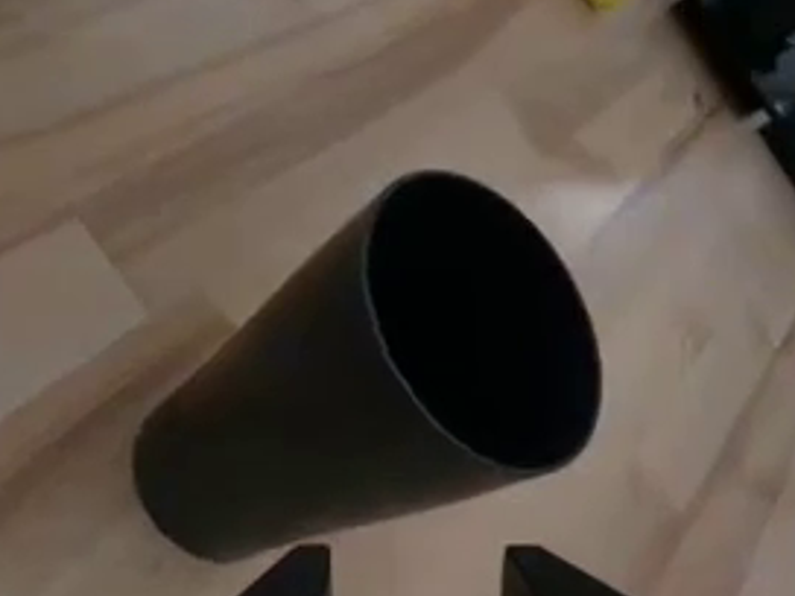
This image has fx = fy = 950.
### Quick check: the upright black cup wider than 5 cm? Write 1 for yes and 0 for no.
1

